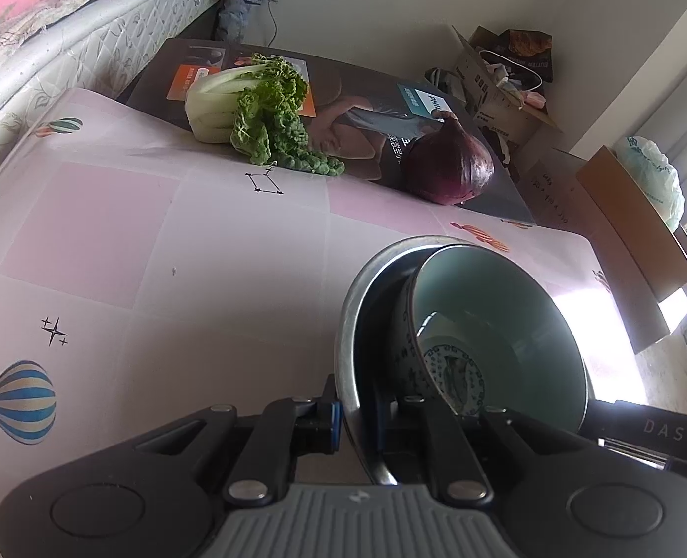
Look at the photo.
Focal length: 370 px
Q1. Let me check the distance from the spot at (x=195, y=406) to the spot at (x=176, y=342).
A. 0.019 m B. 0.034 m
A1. B. 0.034 m

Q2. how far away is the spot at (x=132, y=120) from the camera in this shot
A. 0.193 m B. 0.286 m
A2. B. 0.286 m

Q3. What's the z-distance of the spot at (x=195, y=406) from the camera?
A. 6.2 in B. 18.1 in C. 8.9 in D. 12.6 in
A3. A. 6.2 in

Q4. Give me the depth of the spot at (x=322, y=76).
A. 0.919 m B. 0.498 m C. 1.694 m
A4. B. 0.498 m

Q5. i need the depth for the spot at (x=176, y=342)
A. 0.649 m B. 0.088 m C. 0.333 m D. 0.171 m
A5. D. 0.171 m

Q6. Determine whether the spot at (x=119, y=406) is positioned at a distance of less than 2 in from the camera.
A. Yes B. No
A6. B. No

